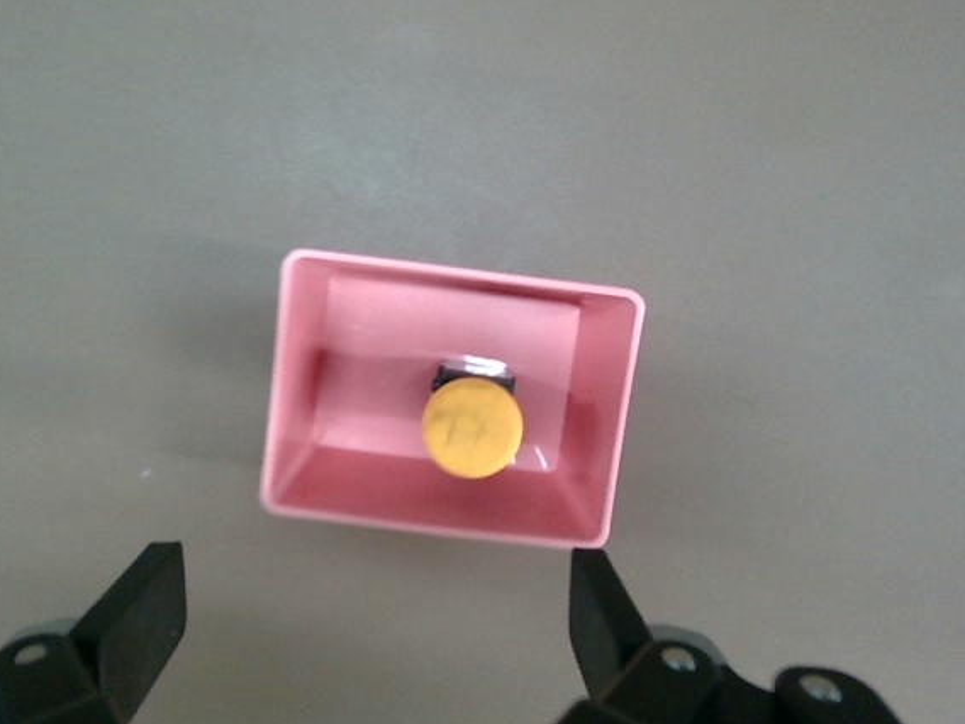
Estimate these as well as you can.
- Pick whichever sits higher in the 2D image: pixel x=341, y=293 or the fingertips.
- pixel x=341, y=293
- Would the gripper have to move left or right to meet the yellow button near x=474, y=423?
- right
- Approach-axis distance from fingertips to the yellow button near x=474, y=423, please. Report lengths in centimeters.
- 8.9 cm
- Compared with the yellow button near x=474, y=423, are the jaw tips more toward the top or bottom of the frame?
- bottom
